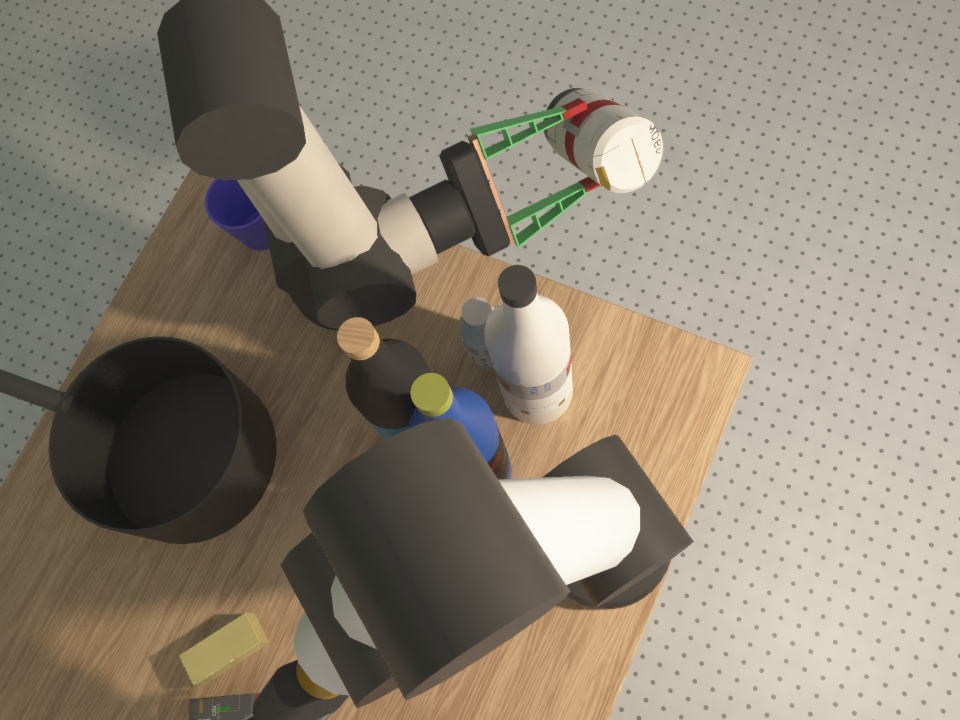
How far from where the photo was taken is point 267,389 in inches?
40.94

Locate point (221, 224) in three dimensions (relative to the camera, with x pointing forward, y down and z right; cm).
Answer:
(101.9, -15.0, -28.5)

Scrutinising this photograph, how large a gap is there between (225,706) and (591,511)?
48.7 centimetres

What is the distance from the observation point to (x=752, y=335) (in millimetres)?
1643

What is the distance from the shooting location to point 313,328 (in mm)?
1057

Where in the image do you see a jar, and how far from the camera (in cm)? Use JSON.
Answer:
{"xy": [606, 141], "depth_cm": 85.3}

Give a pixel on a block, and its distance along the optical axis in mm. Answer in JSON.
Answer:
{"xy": [223, 649], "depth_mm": 927}

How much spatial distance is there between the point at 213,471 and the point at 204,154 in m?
0.427

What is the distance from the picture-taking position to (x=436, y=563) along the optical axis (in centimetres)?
44.5

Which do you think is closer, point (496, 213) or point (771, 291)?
point (496, 213)

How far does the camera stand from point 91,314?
180.7cm

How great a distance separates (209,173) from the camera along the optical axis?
0.722m

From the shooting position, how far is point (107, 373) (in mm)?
974

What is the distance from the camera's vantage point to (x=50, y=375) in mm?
1776

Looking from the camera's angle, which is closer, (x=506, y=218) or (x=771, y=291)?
(x=506, y=218)

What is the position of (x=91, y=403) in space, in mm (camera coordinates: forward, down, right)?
(981, 46, -413)

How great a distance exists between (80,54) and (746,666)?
71.50 inches

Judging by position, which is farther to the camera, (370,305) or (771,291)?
(771,291)

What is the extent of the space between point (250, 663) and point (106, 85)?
147.8 cm
